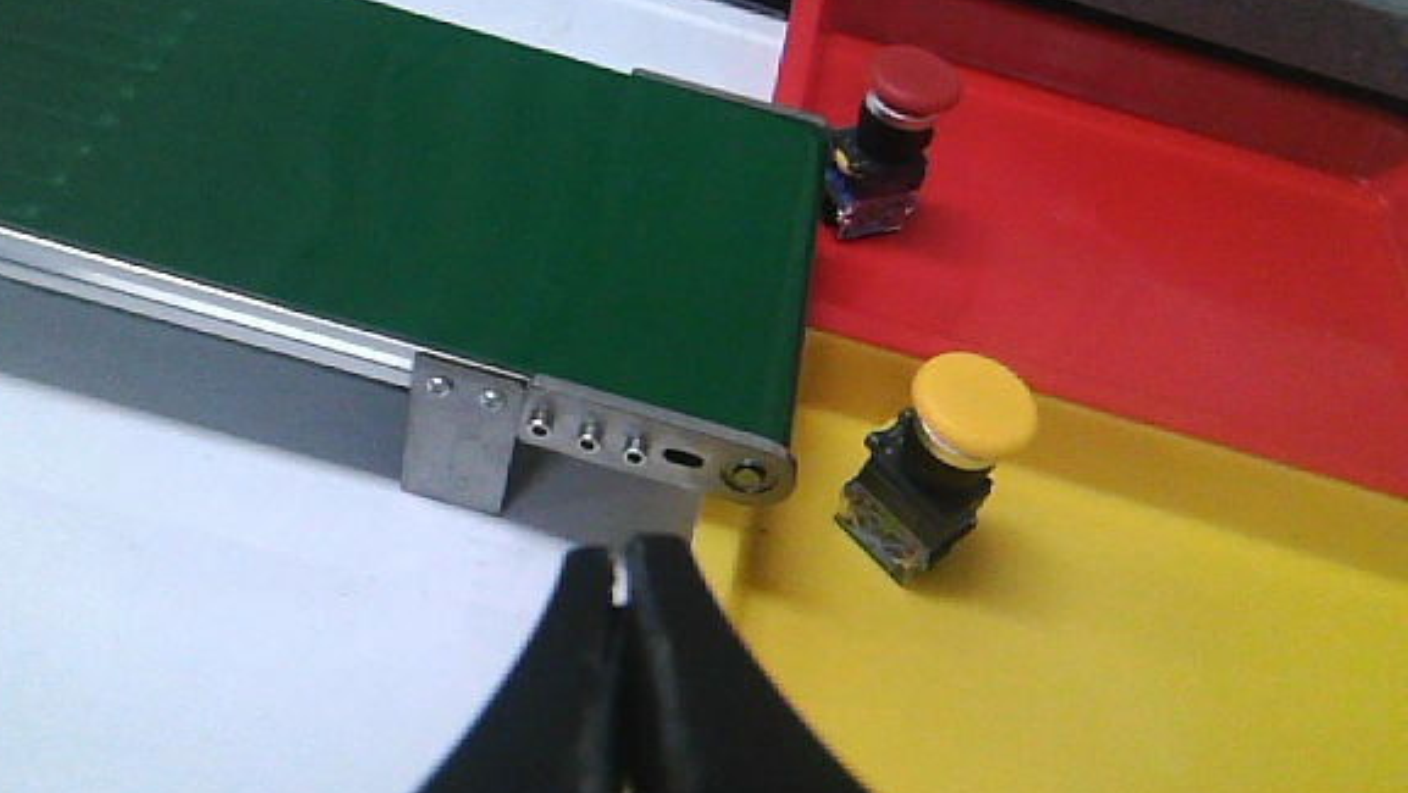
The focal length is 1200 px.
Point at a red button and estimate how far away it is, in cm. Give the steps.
Pixel: (916, 81)
Edges: (872, 81), (960, 81)
Apparent size = 960 - 872 = 88 px
Real size ≈ 3.5 cm
Depth = focal length * real size / apparent size = 1200 * 3.5 / 88 = 47.7 cm
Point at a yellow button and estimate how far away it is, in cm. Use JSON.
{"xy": [977, 408], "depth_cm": 35.4}
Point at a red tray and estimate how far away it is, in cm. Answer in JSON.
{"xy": [1160, 225], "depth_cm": 55.0}
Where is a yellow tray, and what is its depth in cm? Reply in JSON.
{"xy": [1133, 703], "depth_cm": 38.5}
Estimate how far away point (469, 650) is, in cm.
35.8
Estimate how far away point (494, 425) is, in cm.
35.6
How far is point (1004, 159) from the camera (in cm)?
56.3
